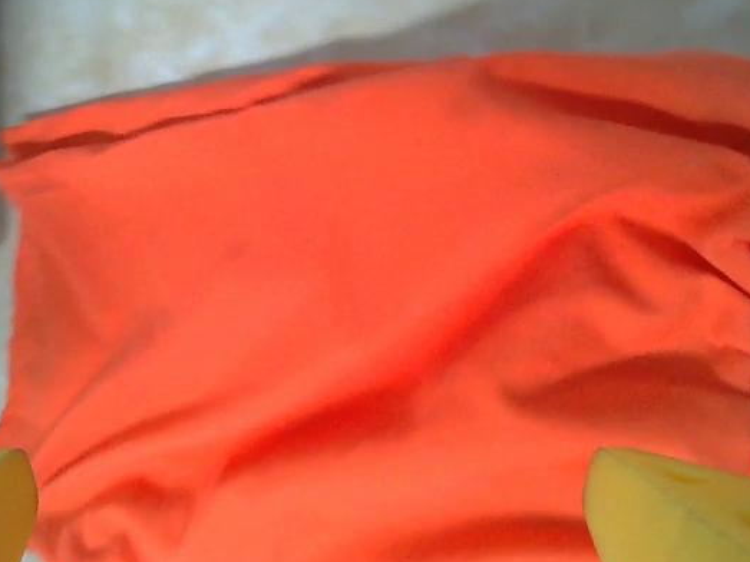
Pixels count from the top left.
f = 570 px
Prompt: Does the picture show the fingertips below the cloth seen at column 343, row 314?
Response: yes

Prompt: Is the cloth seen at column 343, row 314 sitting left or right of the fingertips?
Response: right

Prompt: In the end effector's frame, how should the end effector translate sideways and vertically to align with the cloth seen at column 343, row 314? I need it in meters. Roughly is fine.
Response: 0.01m right / 0.04m down

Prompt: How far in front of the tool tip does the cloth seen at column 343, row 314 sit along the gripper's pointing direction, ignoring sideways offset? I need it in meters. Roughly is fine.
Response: 0.13m

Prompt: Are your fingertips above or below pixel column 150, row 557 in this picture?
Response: above

